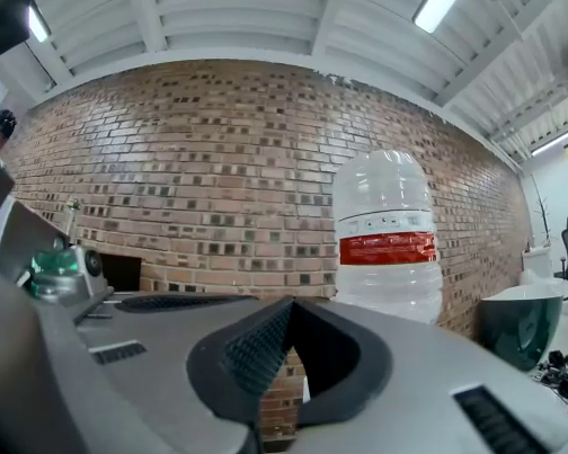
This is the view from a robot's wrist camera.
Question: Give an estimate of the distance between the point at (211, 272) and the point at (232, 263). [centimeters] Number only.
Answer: 9.4

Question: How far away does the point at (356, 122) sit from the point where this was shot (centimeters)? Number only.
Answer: 90.4

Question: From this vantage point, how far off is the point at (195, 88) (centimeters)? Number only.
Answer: 78.5

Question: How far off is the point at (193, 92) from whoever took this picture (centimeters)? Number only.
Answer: 77.6

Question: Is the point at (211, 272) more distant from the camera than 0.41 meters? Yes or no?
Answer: Yes.

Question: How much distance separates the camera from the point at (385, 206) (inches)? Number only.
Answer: 10.9

